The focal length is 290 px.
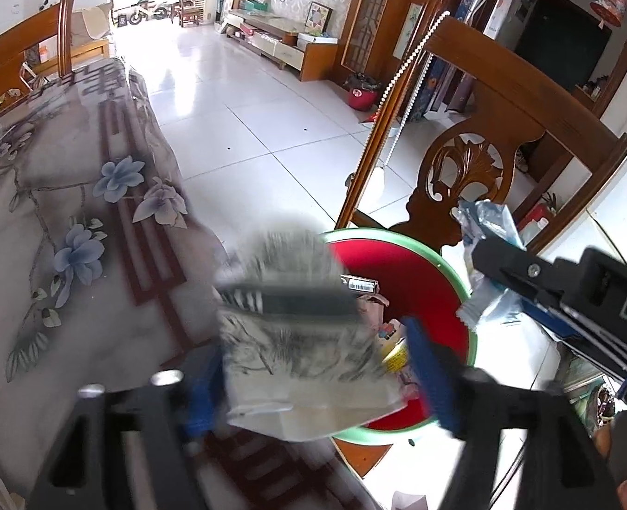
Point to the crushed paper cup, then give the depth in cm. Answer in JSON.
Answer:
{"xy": [296, 345], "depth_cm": 10.4}

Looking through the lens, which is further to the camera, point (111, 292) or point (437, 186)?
point (437, 186)

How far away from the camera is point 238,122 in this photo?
1.59m

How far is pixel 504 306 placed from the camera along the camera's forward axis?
11.0 centimetres

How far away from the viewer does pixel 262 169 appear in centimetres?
137.5

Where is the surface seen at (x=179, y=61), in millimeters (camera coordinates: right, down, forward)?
(-1349, -1883, 2114)

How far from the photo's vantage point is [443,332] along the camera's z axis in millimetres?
326

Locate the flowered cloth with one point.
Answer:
(71,243)

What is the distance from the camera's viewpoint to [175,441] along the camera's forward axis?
2.02 inches

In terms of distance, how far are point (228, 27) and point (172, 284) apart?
3.97m

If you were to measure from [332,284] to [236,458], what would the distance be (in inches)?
4.40

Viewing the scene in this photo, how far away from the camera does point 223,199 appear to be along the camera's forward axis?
1214 millimetres

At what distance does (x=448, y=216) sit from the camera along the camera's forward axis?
0.49 meters

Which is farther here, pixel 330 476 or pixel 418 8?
pixel 418 8

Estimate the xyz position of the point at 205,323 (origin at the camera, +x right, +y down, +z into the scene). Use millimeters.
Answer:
(-68, 43, 168)

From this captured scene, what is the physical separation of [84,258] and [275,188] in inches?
46.69

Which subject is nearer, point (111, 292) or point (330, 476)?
point (330, 476)

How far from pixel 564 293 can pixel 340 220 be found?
576mm

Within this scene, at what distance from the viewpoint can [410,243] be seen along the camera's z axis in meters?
0.34
